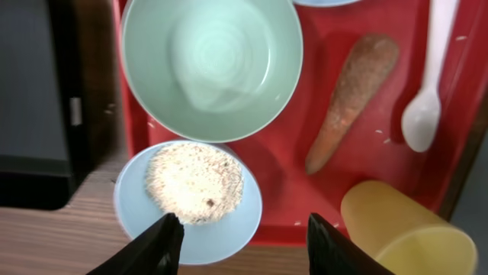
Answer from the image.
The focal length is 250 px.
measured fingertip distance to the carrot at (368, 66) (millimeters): 151
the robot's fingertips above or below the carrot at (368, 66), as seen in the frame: below
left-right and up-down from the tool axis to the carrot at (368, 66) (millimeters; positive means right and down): (91, -41)
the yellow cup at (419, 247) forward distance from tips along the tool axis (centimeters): 5.7
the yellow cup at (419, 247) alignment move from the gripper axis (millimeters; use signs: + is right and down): (131, 80)
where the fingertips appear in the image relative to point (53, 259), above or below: above
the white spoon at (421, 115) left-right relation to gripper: right
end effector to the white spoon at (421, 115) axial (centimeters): 13.1
